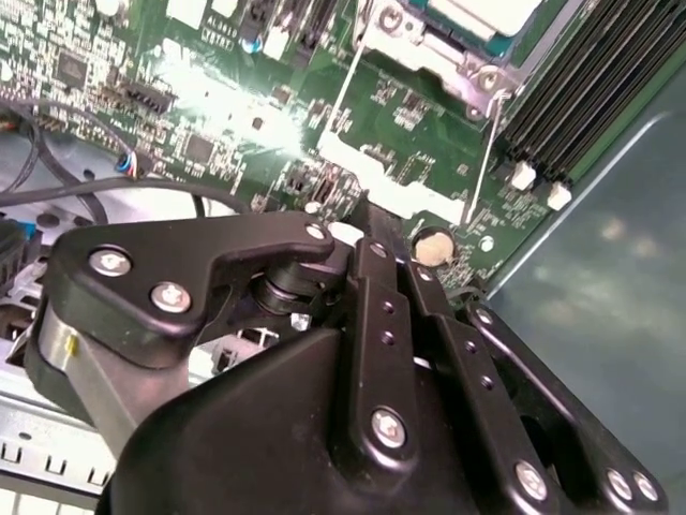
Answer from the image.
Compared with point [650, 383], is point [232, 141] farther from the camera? nope
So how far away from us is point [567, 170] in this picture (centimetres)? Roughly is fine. Depth: 19 cm.
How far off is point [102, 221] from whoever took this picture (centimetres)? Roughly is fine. Approximately 20 cm.
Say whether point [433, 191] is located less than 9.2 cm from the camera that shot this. nope
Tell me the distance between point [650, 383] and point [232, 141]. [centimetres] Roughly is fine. Estimated: 26 cm.
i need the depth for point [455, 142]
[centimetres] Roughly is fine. It's about 19 cm away.
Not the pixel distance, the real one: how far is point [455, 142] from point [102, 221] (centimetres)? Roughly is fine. roughly 17 cm
